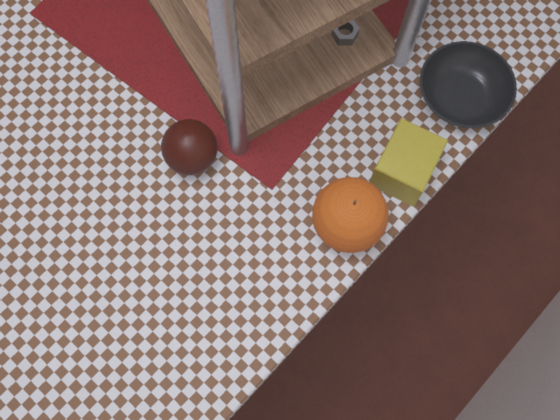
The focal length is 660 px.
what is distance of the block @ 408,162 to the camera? 0.644 metres.
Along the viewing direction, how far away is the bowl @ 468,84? 0.720 metres.
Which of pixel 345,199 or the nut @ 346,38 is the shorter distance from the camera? Pixel 345,199.
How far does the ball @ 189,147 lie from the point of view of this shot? 0.638 metres.
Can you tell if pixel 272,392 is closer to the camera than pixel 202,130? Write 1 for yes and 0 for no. 0
